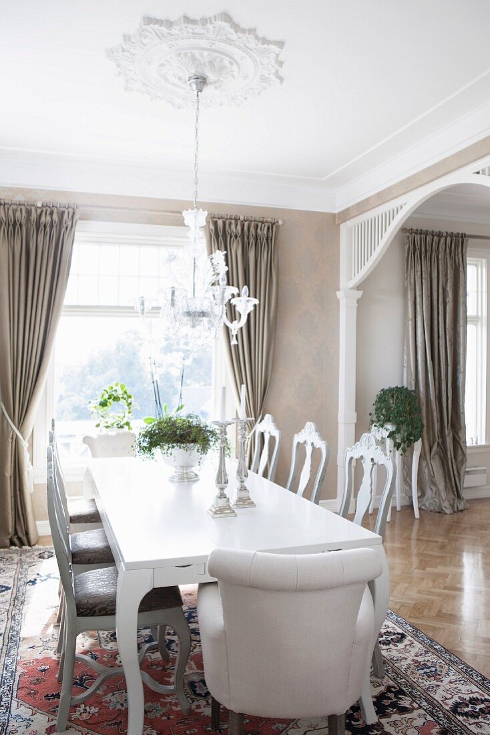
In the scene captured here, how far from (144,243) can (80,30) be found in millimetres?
2399

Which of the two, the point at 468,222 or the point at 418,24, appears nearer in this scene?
the point at 418,24

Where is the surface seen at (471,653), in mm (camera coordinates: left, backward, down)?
(-1114, -2910, 1403)

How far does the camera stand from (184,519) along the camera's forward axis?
253cm

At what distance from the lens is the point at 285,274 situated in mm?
5445

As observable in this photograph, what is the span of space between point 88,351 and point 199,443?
2373mm

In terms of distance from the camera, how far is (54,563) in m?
4.23

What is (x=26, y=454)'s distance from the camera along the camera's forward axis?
465 centimetres

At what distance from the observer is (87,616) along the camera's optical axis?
2.28 meters

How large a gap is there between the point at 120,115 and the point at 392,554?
12.0 feet

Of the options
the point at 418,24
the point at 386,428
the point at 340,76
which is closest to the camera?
the point at 418,24

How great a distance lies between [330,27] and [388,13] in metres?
0.27

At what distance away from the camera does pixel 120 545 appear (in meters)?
2.17

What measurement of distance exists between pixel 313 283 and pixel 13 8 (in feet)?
11.2

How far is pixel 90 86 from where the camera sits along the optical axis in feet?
11.4

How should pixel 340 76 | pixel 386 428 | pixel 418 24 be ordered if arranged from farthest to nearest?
pixel 386 428
pixel 340 76
pixel 418 24

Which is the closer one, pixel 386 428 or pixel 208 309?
pixel 208 309

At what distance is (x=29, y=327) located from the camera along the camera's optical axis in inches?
183

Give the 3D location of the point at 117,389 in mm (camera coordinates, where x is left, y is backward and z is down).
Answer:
(1075, -5004, 189)

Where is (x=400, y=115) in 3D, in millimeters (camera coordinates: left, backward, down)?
(-995, -3797, -1612)

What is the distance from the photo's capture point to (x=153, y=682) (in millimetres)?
2475

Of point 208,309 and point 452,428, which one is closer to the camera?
point 208,309

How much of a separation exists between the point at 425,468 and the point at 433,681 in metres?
3.44
